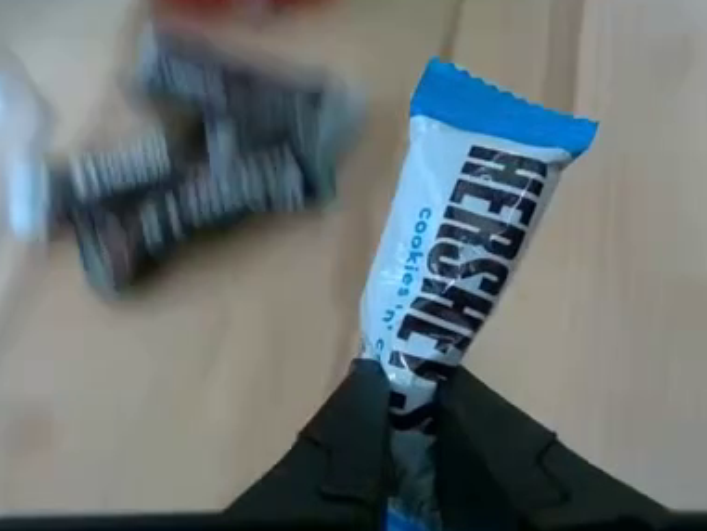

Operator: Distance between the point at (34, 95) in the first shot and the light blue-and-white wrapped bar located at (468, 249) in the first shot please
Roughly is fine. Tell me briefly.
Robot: Roughly 8 inches in a straight line.
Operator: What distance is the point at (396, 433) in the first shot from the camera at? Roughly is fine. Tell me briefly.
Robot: It's about 3 inches away.
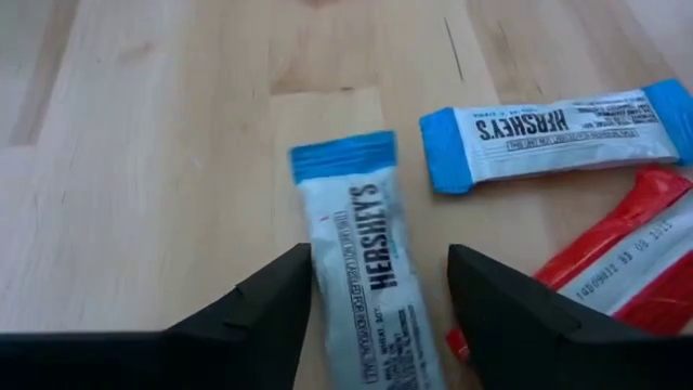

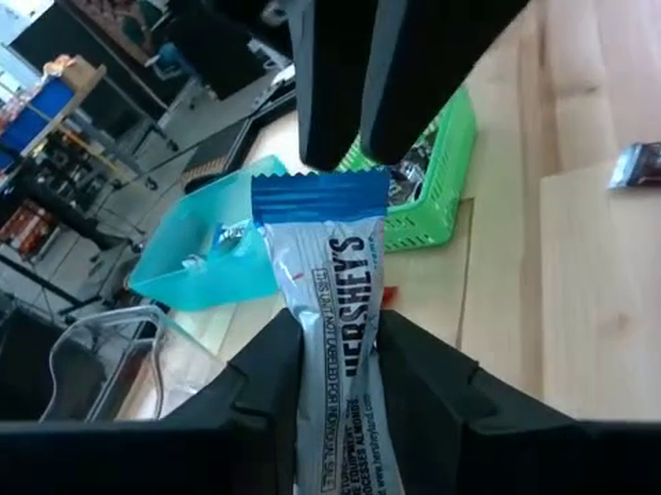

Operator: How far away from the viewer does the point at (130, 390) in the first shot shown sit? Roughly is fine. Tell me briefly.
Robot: I'd say 7 inches.
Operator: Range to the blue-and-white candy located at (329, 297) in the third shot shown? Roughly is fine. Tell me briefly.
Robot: Roughly 4 inches.
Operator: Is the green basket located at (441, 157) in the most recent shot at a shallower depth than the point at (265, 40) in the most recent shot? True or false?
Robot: False
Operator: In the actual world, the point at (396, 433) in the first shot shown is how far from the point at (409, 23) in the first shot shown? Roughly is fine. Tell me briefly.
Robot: Straight line: 8 inches.
